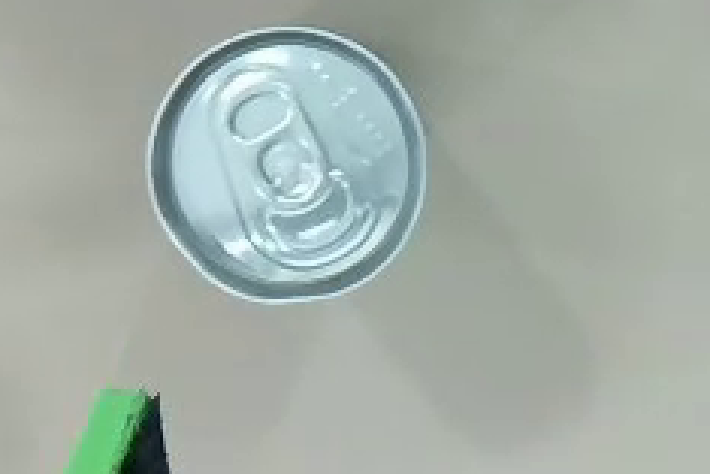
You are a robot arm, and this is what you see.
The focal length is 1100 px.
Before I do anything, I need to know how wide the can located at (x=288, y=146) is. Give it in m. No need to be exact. roughly 0.05 m
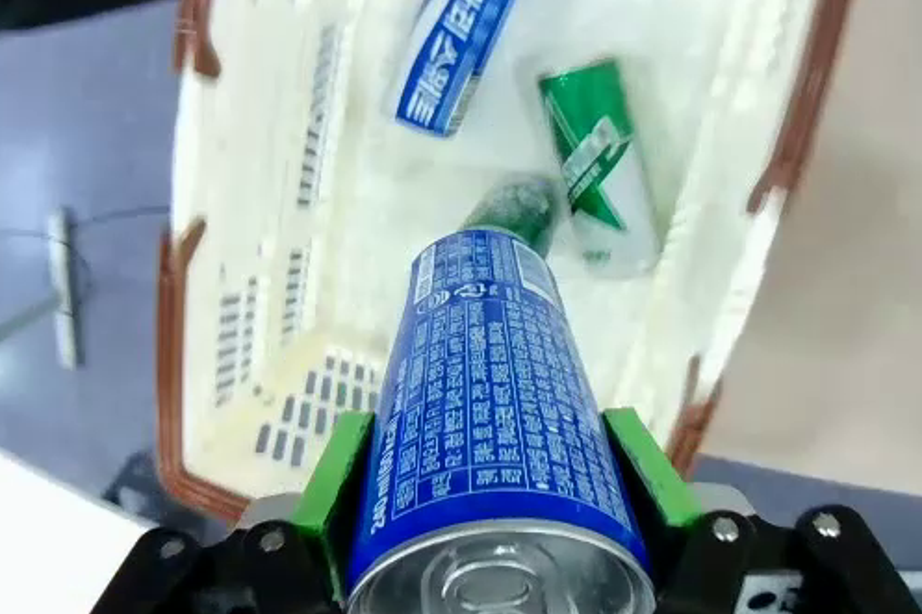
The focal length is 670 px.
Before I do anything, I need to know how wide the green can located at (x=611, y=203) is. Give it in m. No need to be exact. roughly 0.05 m
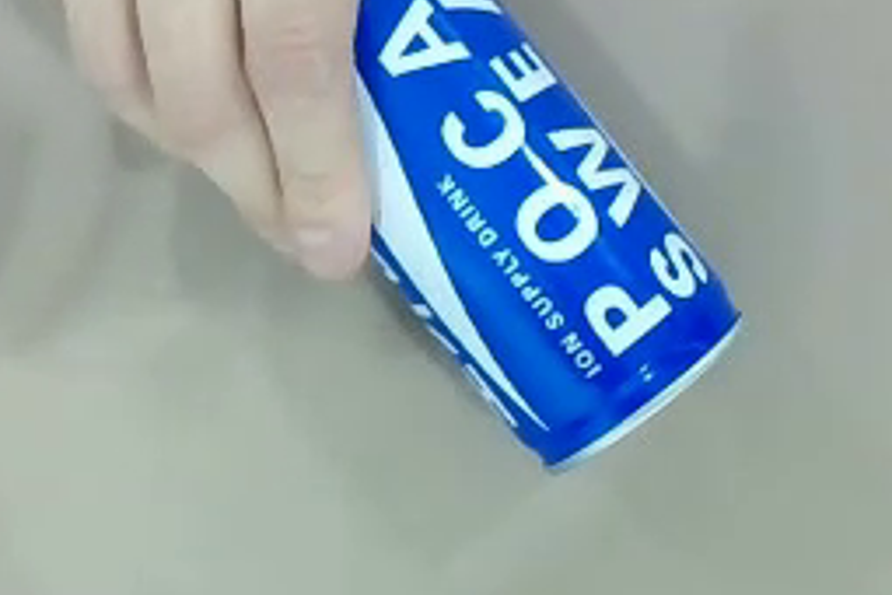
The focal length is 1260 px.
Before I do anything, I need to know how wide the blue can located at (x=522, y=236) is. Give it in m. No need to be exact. roughly 0.05 m
